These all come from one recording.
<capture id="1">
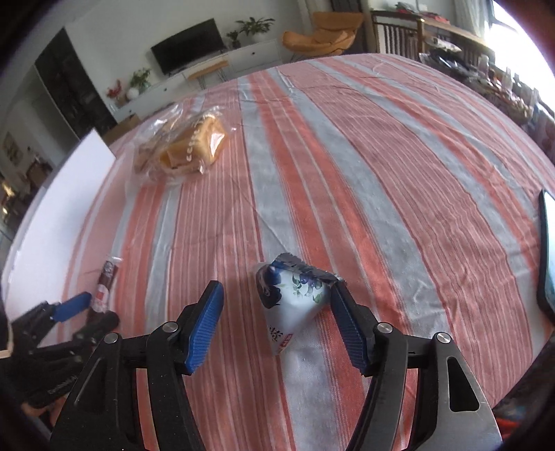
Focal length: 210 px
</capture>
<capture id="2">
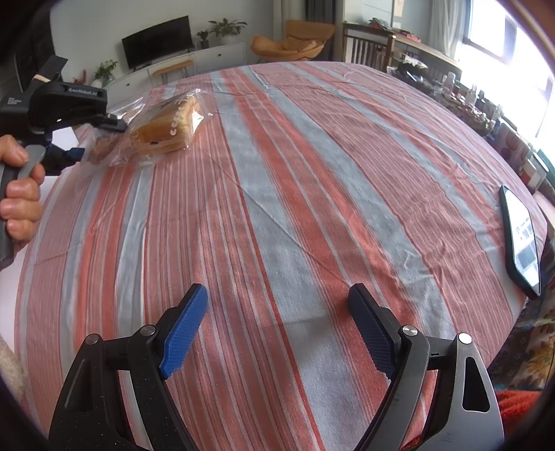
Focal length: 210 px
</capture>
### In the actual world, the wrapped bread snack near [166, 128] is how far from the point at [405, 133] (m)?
0.283 meters

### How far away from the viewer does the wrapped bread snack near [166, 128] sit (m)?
0.171 meters

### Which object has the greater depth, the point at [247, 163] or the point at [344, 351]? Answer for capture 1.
The point at [247, 163]

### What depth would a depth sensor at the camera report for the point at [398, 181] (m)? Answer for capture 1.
0.156 meters

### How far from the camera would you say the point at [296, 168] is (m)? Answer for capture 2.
0.180 meters

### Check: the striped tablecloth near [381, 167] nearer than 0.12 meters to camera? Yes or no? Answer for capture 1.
No

